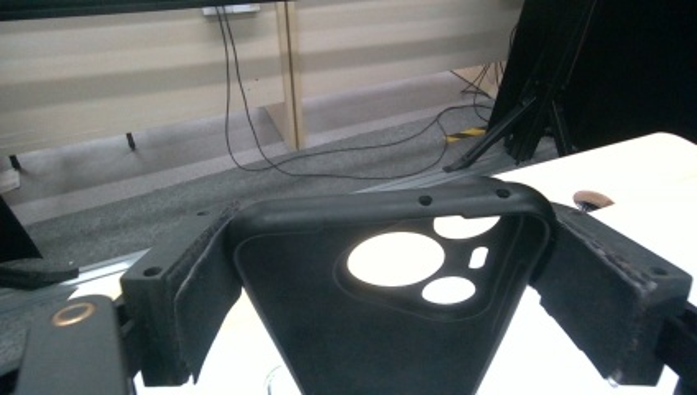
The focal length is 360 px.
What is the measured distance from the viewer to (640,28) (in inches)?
42.78

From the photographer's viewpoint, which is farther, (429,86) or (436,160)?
(429,86)

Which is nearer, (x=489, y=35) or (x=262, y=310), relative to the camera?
(x=262, y=310)

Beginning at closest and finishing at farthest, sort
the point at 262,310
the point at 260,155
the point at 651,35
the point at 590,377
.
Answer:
the point at 262,310
the point at 590,377
the point at 651,35
the point at 260,155

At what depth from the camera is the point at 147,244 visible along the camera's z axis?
124.4 cm

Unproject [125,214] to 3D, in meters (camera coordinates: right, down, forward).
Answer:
(-0.843, 0.065, 1.336)

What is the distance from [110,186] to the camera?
143.5 cm

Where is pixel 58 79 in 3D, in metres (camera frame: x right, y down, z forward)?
(-0.861, -0.348, 1.047)

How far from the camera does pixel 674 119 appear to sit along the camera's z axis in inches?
43.08

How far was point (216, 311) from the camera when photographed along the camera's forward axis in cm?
8.2

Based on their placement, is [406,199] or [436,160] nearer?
[406,199]

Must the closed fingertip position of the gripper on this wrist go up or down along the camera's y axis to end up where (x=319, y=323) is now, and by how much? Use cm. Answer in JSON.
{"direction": "down", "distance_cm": 2.7}

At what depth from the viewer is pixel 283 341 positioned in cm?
10.3

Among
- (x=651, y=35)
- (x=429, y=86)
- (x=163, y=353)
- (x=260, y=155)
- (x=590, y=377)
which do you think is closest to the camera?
(x=163, y=353)

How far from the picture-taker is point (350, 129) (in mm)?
1759

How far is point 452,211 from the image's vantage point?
0.261 feet

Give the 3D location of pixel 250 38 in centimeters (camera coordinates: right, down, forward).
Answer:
(-33.4, -53.7, 120.3)

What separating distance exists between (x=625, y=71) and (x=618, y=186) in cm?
101.8

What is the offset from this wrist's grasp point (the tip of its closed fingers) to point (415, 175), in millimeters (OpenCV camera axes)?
(271, -103, 1415)

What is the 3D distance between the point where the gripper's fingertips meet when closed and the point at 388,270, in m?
0.22

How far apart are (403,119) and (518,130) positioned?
56.0 cm

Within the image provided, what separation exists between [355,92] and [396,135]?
1.460 feet

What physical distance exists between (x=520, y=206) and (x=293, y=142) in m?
1.55

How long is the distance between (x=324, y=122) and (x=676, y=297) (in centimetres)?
178.1

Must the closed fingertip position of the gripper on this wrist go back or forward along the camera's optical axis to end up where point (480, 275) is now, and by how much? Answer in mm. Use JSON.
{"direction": "back", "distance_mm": 19}

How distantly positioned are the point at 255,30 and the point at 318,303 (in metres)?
1.28

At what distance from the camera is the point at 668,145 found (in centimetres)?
50.7
